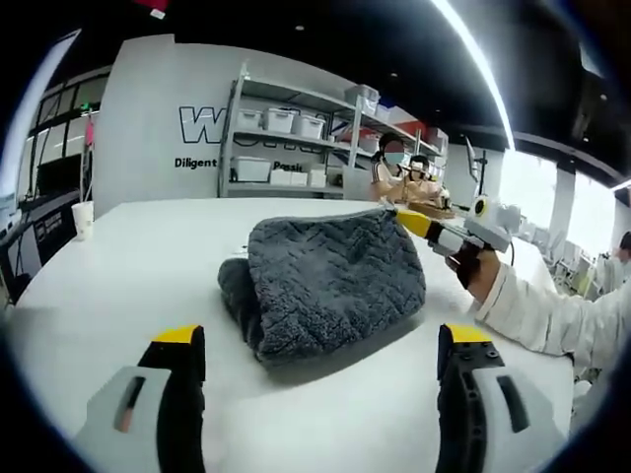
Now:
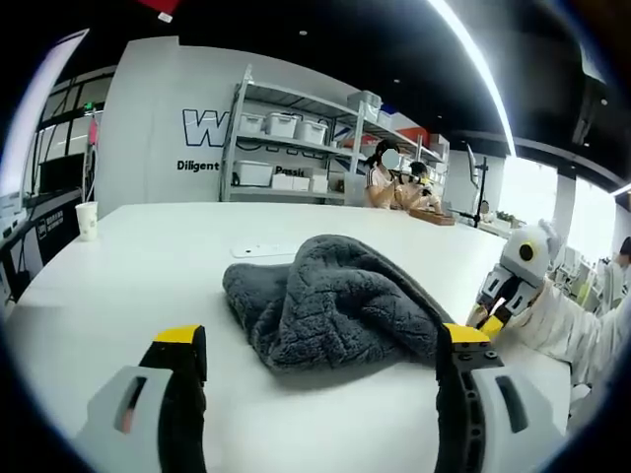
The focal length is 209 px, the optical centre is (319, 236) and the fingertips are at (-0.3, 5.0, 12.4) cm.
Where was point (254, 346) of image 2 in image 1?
[249, 342]
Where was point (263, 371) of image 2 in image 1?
[259, 366]
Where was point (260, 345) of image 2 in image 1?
[254, 340]
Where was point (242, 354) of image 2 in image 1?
[238, 351]
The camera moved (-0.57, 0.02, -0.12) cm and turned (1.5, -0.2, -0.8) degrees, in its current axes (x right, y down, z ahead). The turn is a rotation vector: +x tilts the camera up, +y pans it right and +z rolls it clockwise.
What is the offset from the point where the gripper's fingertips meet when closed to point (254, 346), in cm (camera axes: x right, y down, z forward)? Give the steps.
In image 1: (249, 342)
Lens distortion: too large to triangulate
Depth ≈ 16.5 cm
Right of the camera ≈ -5.9 cm
Down from the camera ≈ 10.0 cm
From the fingertips = (right, down, depth) − fingertips = (-5.9, 10.0, 16.5) − (-0.3, 5.0, 12.4) = (-5.6, 5.0, 4.1) cm
Between the fingers? no
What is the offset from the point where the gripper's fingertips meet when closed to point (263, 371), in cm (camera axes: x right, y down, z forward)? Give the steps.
In image 1: (259, 366)
Lens distortion: too large to triangulate
Depth ≈ 14.8 cm
Right of the camera ≈ -4.8 cm
Down from the camera ≈ 11.6 cm
From the fingertips = (right, down, depth) − fingertips = (-4.8, 11.6, 14.8) − (-0.3, 5.0, 12.4) = (-4.5, 6.6, 2.4) cm
Between the fingers? no
